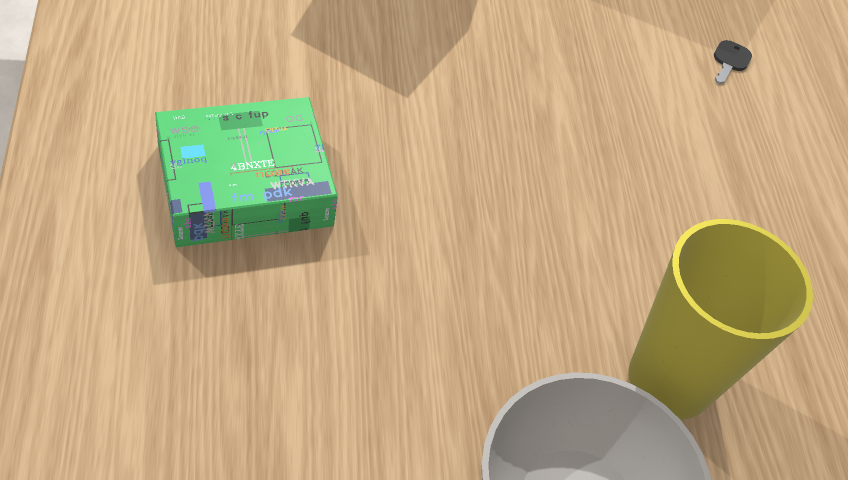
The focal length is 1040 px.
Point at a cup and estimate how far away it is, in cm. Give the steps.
Pixel: (732, 293)
Edges: (656, 398), (774, 235)
Apparent size = √((774 - 656)² + (398 - 235)²) = 201 px
Physical size ≈ 10.1 cm
Distance = focal length · physical size / apparent size = 1040 · 10.1 / 201 = 52.3 cm
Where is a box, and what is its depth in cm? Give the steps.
Pixel: (244, 171)
Edges: (164, 180), (326, 158)
Apparent size = √((326 - 164)² + (180 - 158)²) = 163 px
Physical size ≈ 8.8 cm
Distance = focal length · physical size / apparent size = 1040 · 8.8 / 163 = 56.1 cm
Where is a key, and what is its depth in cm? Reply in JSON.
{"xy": [731, 58], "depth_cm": 71.3}
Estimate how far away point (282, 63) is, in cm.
65.2
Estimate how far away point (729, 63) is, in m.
0.71
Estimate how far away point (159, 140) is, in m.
0.57
